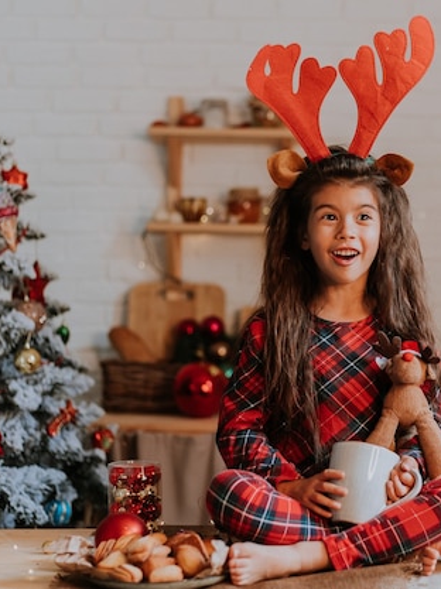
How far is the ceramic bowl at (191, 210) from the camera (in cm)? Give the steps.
Edges: (174, 206), (207, 206)
True span ~ 10.7 cm
Apparent span = 207 - 174 = 33 px
Focal length ~ 1080 px
Depth = focal length * true span / apparent span = 1080 * 10.7 / 33 = 350.2 cm
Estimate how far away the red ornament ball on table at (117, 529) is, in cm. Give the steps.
Edges: (93, 534), (145, 523)
True span ~ 8.2 cm
Apparent span = sqrt((145 - 93)**2 + (534 - 523)**2) = 53 px
Depth = focal length * true span / apparent span = 1080 * 8.2 / 53 = 167.1 cm
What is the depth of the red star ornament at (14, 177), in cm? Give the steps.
Edges: (1, 176), (28, 176)
True span ~ 6.9 cm
Apparent span = 28 - 1 = 27 px
Depth = focal length * true span / apparent span = 1080 * 6.9 / 27 = 276.0 cm
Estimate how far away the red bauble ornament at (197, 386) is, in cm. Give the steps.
Edges: (200, 362), (200, 418)
True span ~ 16.6 cm
Apparent span = 418 - 362 = 56 px
Depth = focal length * true span / apparent span = 1080 * 16.6 / 56 = 320.1 cm
